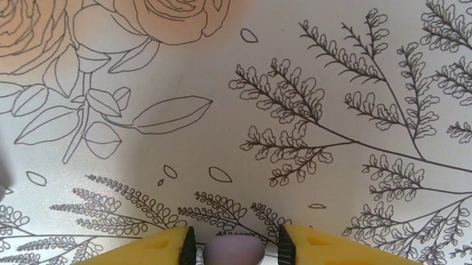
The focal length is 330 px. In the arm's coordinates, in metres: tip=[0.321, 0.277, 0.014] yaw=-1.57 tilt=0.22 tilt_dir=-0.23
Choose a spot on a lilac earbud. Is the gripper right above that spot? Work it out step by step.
Lilac earbud: pixel (232, 256)
Going straight down, the gripper lands at: (237, 240)
Gap right in the image ≈ -0.002 m
Gap up in the image ≈ -0.003 m
Image right, in the arm's axes = (cos(yaw), sin(yaw)) = (cos(-1.57), sin(-1.57)) = (0.001, -1.000)
Image up, in the arm's axes = (-sin(yaw), cos(yaw)) = (1.000, 0.001)
Move = gap right * image right + gap up * image up = -0.002 * (0.001, -1.000) + (-0.003) * (1.000, 0.001) = (-0.003, 0.002) m
New position = tip + move = (0.321, 0.277) + (-0.003, 0.002) = (0.318, 0.279) m
Distance to move = sqrt((-0.003)^2 + 0.002^2) = 0.004 m
Lined up (within 0.02 m)? 0.004 < 0.02, so yes
